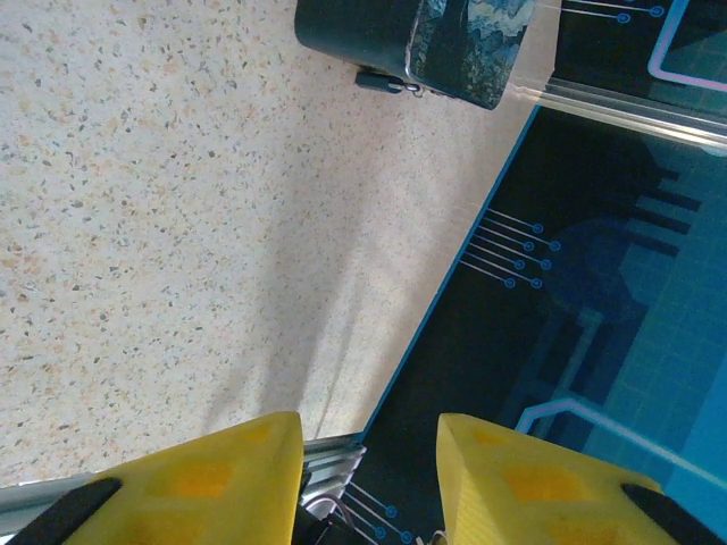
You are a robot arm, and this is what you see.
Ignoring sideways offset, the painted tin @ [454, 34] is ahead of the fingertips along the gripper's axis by 205 millimeters.
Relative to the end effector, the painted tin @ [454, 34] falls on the right.
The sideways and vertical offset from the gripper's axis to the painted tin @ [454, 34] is 45 millimeters right and 79 millimeters up.
